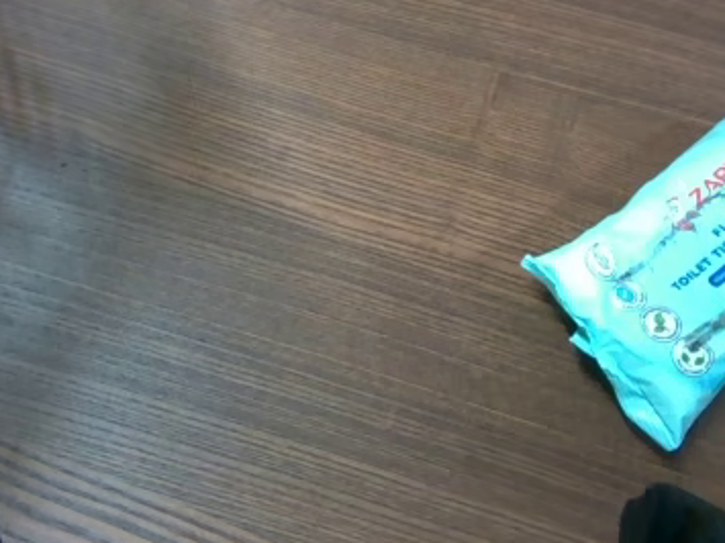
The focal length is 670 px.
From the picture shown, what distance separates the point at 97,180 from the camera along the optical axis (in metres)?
0.28

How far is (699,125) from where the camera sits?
1.011ft

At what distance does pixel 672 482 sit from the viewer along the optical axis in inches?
10.03

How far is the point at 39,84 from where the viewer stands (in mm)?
291

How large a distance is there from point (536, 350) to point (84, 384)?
178mm

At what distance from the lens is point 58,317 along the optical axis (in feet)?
0.84

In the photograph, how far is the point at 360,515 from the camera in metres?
0.24

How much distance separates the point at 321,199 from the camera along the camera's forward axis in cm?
28.3

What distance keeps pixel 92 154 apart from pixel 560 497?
236 mm

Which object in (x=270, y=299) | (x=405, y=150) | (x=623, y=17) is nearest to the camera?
(x=270, y=299)

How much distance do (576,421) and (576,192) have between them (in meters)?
0.10

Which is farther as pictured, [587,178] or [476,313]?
[587,178]

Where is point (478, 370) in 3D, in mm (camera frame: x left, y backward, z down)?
(-45, -263, 39)

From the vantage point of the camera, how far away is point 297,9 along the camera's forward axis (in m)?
0.31

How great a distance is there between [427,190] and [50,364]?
6.68 inches

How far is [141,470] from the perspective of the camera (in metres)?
0.24

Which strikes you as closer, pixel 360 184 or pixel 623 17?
pixel 360 184

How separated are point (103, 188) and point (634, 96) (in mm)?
240

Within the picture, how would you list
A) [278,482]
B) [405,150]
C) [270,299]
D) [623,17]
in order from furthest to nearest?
[623,17] → [405,150] → [270,299] → [278,482]

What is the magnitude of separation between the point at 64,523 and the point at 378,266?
155 mm

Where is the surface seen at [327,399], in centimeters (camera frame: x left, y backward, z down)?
(1.4, -25.5, 4.9)

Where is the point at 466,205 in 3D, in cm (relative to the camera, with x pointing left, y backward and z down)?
(-4.4, -28.7, -2.8)
